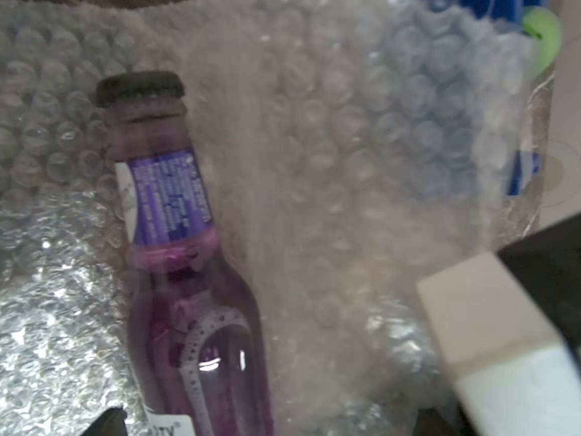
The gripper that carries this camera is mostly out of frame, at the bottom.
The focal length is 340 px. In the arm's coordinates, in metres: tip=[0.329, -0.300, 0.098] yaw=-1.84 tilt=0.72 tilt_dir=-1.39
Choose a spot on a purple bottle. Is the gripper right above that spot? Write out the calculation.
Purple bottle: at (194, 319)
Spot straight below the gripper: (217, 379)
Gap right in the image ≈ -0.006 m
Gap up in the image ≈ 0.020 m
Image right, in the arm's axes = (cos(yaw), sin(yaw)) = (cos(-1.84), sin(-1.84)) = (-0.266, -0.964)
Image up, in the arm's axes = (-sin(yaw), cos(yaw)) = (0.964, -0.266)
Move = gap right · image right + gap up · image up = -0.006 · (-0.266, -0.964) + 0.020 · (0.964, -0.266) = (0.021, 0.000) m
Goal = tip + move = (0.329, -0.300) + (0.021, 0.000) = (0.350, -0.300) m
Distance to move = √(0.021² + 0.000²) = 0.021 m
Lined up (within 0.02 m)? 0.021 ≥ 0.02, so no
